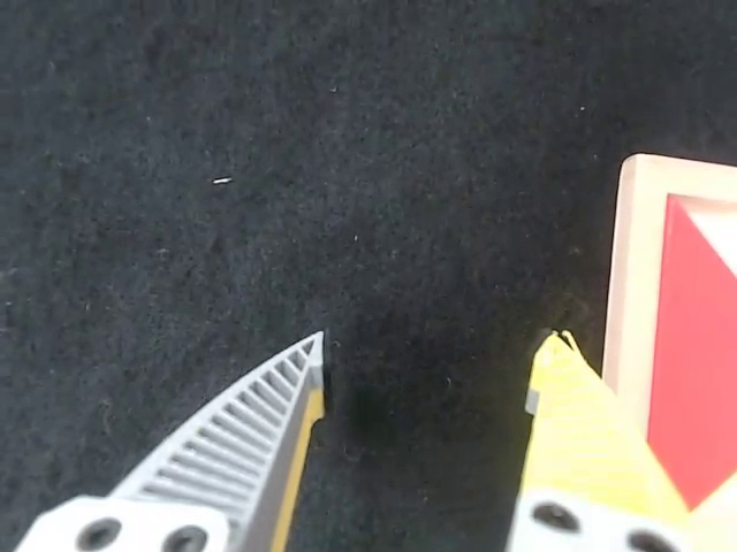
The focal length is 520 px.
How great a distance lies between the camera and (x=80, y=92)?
0.478ft

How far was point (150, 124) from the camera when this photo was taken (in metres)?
0.15

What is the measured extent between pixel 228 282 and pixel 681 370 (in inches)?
4.92

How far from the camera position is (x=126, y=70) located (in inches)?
5.77

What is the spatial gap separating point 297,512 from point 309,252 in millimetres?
70

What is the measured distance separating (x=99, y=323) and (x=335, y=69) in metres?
0.10

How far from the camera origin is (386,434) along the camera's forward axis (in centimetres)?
14.4

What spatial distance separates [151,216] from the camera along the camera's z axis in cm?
14.4

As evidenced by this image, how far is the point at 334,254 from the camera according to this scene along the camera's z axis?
146 mm

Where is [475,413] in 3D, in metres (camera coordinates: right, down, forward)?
(0.033, 0.040, 0.145)

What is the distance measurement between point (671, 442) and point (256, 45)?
0.515ft

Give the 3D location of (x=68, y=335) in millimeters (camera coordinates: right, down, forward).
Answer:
(-77, 18, 141)

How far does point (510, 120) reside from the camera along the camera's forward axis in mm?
151

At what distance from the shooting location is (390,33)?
5.95 inches

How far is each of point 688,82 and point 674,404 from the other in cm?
9.3

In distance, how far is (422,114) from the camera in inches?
5.91

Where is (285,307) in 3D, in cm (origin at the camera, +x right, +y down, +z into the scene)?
(-2.0, 1.0, 14.5)

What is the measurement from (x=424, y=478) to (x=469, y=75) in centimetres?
11.4
